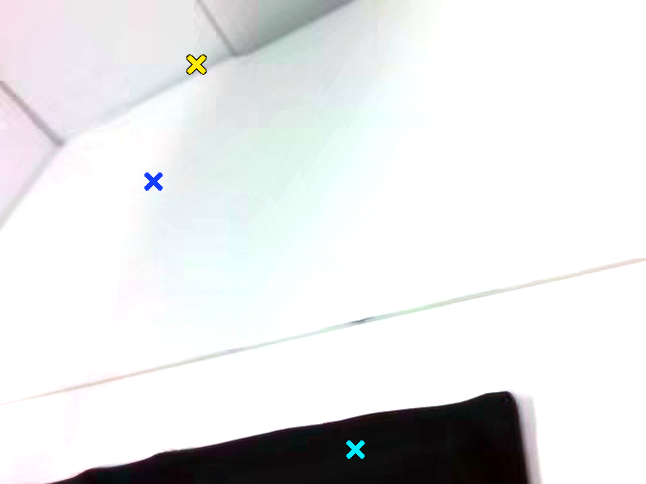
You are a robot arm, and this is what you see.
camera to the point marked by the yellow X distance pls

95.5 centimetres

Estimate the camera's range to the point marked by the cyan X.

34.4 centimetres

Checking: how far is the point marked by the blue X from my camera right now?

77.7 centimetres

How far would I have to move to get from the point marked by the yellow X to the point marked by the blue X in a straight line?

26.7 centimetres

